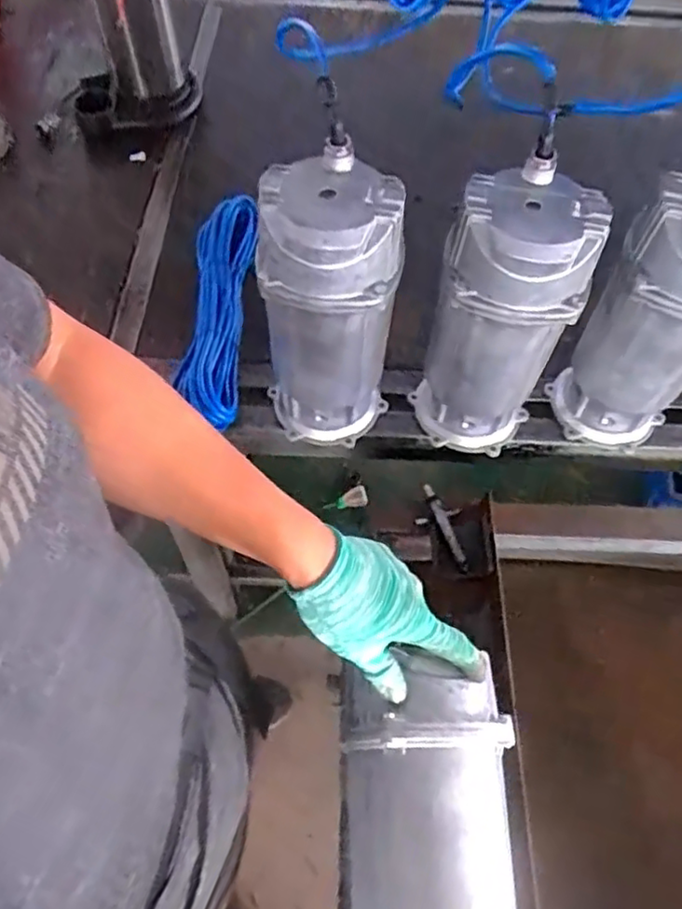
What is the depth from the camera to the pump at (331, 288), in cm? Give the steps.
Edges: (345, 133), (335, 443)
Real size parallel to the image plane ≈ 31.6 cm
Size in pixels = sqrt((345 - 335)^2 + (443 - 133)^2) = 310 px
Focal length ≈ 640 px
Distance = focal length * real size / size in pixels = 640 * 31.6 / 310 = 65.2 cm
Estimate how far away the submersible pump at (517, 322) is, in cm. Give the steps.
Edges: (554, 155), (457, 449)
Real size parallel to the image plane ≈ 31.8 cm
Size in pixels = sqrt((554 - 457)^2 + (449 - 155)^2) = 310 px
Distance = focal length * real size / size in pixels = 640 * 31.8 / 310 = 65.7 cm
